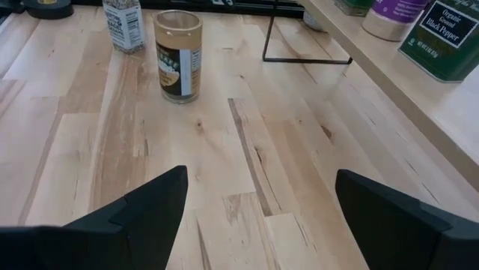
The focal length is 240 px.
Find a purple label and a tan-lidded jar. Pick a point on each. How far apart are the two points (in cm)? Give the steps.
Purple label: pixel (401, 10), depth ≈ 23.3 cm
Tan-lidded jar: pixel (178, 25), depth ≈ 30.7 cm
Difference in the image plane ≈ 23.6 cm
Depth difference = 30.7 − 23.3 = 7.4 cm
Distance = √(difference in the image plane² + depth difference²) = √(23.6² + 7.4²) = 24.7 cm
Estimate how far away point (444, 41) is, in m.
0.201
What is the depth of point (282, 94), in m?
0.412
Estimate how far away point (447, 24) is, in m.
0.198
